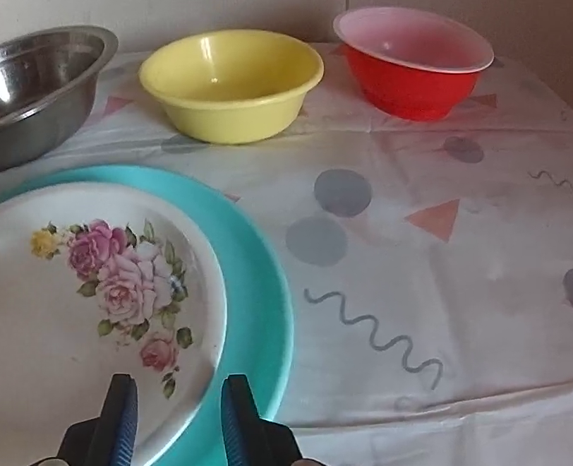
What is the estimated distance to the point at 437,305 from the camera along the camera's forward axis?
7.40 inches

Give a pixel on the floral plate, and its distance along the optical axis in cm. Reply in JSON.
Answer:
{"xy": [47, 315], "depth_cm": 16.7}

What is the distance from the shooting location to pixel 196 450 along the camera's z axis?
0.435 ft

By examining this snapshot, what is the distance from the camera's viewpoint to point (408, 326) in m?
0.18

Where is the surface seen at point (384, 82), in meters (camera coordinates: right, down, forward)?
(0.067, -0.096, 0.266)

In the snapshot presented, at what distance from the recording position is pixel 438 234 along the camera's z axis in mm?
216

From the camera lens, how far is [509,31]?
0.43 m

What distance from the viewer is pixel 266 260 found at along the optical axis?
0.614 feet

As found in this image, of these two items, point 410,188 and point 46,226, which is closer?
point 46,226

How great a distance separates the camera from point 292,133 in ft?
0.90

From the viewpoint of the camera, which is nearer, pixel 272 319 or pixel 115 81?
pixel 272 319

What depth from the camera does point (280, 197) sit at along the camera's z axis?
230mm

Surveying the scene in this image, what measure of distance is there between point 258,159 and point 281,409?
146 millimetres

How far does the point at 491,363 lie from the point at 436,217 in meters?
0.08

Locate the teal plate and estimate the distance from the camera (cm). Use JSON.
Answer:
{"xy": [259, 287], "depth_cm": 18.0}

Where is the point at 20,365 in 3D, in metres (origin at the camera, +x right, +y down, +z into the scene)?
(-0.109, 0.055, 0.150)

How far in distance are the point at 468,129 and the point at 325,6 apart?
21.2 cm

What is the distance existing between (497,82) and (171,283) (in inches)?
13.30

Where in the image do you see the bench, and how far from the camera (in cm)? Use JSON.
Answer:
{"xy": [506, 308], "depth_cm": 18.8}

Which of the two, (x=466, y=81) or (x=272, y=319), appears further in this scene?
(x=466, y=81)
